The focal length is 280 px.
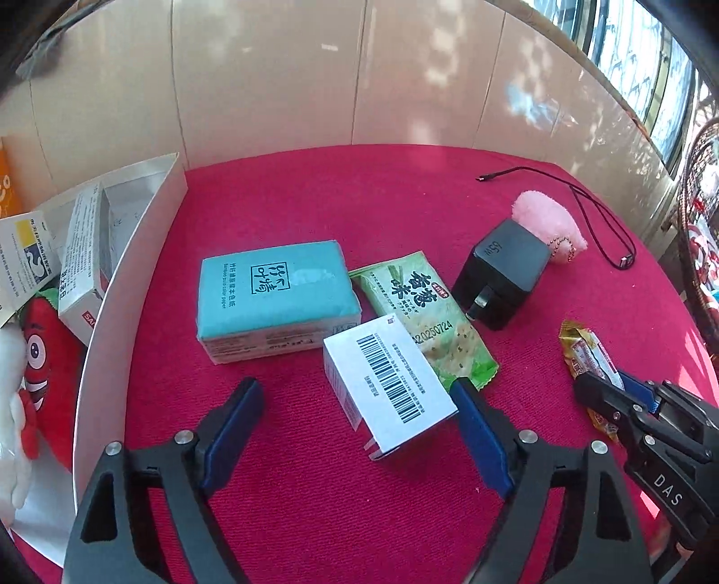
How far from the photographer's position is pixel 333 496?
96 millimetres

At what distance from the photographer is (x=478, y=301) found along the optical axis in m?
0.138

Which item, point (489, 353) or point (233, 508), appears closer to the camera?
point (233, 508)

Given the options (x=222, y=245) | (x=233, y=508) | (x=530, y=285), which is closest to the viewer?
(x=233, y=508)

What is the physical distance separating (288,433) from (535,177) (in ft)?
1.466

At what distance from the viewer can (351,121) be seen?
276mm

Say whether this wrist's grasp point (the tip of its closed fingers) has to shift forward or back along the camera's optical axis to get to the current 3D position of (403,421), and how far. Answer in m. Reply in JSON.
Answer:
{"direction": "back", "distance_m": 0.043}

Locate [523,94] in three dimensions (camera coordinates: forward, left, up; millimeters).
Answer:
(280, -265, 333)

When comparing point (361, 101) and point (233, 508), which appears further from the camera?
point (361, 101)

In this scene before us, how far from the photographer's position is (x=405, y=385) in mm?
96

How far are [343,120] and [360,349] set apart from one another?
0.287 meters

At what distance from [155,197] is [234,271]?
0.101m

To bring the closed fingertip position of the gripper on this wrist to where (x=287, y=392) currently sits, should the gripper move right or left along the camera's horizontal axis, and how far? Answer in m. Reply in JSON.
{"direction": "left", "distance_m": 0.032}

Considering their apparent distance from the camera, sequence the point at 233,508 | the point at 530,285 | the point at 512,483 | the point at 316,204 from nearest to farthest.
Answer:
the point at 512,483, the point at 233,508, the point at 530,285, the point at 316,204

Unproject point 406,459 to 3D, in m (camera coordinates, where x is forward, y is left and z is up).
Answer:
(0.107, -0.022, -0.068)

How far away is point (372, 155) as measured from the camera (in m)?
0.281

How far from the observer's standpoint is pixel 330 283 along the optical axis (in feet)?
0.416

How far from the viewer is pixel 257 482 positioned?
0.095 metres

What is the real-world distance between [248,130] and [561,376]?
35.9 centimetres

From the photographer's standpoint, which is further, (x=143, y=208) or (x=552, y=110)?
(x=552, y=110)

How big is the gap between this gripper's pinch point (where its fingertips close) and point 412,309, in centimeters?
4.5

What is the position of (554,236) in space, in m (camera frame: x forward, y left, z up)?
(0.171, -0.154, 0.053)

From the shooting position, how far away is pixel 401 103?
272 mm

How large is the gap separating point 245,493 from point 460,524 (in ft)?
0.312

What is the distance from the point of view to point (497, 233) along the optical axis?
0.490 ft

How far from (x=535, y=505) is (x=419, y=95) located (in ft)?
1.257

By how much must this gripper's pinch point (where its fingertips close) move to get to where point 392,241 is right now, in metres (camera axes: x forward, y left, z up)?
(0.061, -0.026, 0.080)
